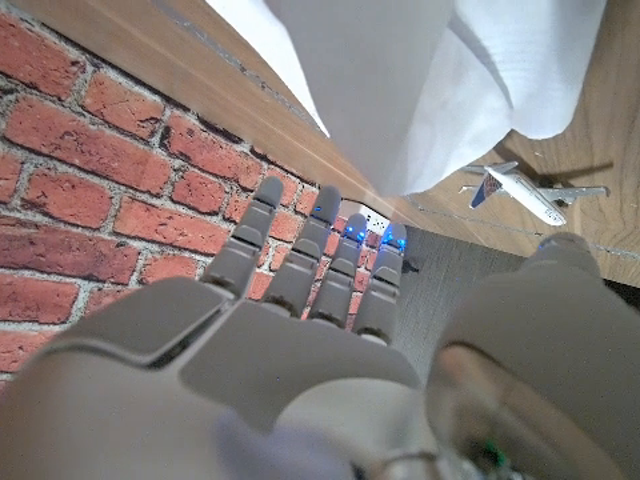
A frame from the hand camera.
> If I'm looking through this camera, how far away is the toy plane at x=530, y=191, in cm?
23.5cm
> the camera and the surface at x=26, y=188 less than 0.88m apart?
yes
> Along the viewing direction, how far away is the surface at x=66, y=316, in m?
0.467m
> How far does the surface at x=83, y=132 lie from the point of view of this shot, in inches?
17.2in
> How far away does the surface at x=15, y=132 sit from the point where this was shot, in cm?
39.7cm
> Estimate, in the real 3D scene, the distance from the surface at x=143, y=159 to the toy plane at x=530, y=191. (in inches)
20.3in
